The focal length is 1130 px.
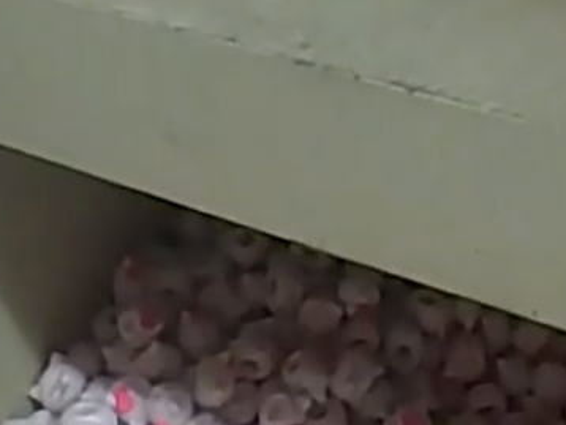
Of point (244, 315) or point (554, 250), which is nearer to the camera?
point (554, 250)

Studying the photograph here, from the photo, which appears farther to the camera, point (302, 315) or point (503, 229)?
point (302, 315)

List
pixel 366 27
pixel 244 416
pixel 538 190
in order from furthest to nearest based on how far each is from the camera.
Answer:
pixel 244 416
pixel 366 27
pixel 538 190

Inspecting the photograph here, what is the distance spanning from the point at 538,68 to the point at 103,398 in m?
0.299

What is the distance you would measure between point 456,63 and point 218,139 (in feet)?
0.249

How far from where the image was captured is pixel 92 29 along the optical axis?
351 millimetres

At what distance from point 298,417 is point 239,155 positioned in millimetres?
219

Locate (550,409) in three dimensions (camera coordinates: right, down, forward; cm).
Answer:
(13.9, 10.2, 58.3)

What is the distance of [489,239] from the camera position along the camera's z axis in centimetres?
31.8

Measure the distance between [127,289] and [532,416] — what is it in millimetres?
221

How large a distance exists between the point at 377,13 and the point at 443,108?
0.053m

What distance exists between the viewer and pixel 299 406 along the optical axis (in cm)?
53.1

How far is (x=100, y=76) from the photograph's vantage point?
357mm

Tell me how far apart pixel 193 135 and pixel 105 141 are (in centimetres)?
3.6

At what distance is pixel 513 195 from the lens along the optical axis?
30.6 cm

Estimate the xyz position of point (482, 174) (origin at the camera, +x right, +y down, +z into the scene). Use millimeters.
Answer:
(55, -10, 308)

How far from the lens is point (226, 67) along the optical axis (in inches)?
13.08

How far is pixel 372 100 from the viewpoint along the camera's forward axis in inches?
12.37

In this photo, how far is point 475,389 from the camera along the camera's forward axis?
59.6cm

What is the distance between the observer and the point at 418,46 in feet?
1.071

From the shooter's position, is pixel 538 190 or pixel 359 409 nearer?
pixel 538 190

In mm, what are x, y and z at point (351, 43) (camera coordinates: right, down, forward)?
(20, -48, 324)

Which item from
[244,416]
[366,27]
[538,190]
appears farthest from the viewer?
[244,416]
